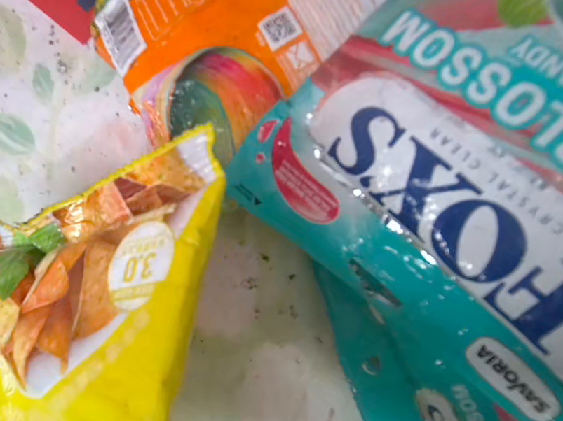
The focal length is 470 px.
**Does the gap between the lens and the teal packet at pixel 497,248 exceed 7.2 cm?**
Yes

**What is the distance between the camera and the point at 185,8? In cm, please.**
18.8 cm

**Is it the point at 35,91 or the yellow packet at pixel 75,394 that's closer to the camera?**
The yellow packet at pixel 75,394

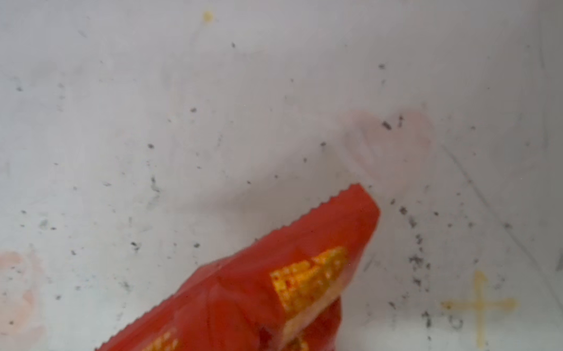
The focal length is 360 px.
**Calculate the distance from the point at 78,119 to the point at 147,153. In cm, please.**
3.5 cm

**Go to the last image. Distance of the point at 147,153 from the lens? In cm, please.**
14.4 cm

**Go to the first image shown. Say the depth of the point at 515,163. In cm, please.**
14.3 cm

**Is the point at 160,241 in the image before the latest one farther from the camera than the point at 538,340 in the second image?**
No

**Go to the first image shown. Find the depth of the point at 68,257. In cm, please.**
11.6 cm

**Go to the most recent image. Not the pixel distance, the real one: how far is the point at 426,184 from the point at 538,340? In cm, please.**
6.7 cm

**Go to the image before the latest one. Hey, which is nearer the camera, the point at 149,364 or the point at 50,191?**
The point at 149,364

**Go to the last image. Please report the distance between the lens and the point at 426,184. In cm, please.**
14.7 cm

